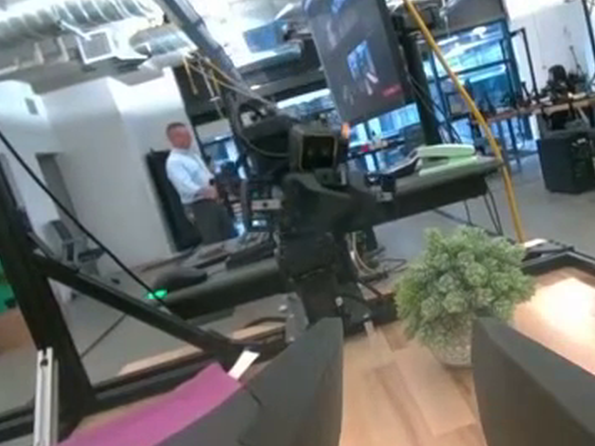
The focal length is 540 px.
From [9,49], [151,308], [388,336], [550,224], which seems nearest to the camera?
[388,336]

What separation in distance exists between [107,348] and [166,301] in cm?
258.6

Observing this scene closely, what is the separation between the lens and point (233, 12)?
4.978 meters

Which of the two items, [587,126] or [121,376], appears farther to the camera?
[587,126]

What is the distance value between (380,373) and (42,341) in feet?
1.477

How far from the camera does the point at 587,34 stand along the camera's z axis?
4.694 meters

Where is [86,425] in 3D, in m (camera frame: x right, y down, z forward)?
(-0.273, 0.265, 0.737)

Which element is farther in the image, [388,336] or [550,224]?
[550,224]

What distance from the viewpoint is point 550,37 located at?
15.815ft

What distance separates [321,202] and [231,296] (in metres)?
0.543

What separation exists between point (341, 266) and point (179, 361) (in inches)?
10.73

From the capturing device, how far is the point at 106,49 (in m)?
4.614

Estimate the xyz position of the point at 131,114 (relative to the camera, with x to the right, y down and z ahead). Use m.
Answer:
(-1.464, -0.965, 5.114)

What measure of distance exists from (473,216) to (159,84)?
441.5cm

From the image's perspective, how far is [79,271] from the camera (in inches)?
30.31

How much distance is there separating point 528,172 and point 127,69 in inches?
150.24

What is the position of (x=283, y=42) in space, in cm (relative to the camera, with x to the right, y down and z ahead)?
(-11.1, -162.0, 500.6)

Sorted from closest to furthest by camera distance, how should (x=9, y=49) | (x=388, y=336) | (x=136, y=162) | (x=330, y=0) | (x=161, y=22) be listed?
(x=388, y=336) < (x=330, y=0) < (x=9, y=49) < (x=161, y=22) < (x=136, y=162)

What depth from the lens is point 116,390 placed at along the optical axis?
0.795 meters

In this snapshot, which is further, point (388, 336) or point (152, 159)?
point (152, 159)

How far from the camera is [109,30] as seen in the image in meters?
4.567

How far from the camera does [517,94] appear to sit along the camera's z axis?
491.6 centimetres

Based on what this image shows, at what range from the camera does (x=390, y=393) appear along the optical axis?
558 millimetres
